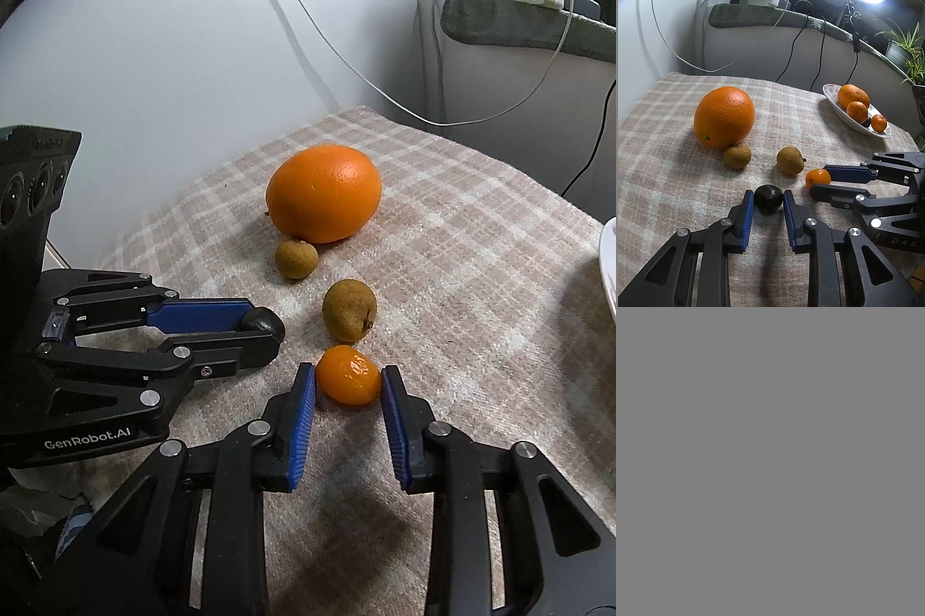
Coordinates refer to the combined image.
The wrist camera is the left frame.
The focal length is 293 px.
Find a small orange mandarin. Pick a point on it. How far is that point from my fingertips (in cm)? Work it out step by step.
Where the fingertips would meet: at (347, 380), depth ≈ 12.9 cm
Small orange mandarin: at (349, 375), depth ≈ 11.2 cm
Ahead = object depth − fingertip depth = 11.2 − 12.9 = -1.7 cm
Right of the fingertips ≈ 0.0 cm
Down from the fingertips ≈ -0.7 cm
Total distance = √(ahead² + right² + down²) = √((-1.7)² + 0.0² + (-0.7)²) = 1.8 cm
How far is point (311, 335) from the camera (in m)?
0.151
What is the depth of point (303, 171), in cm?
15.7
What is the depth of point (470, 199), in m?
0.201
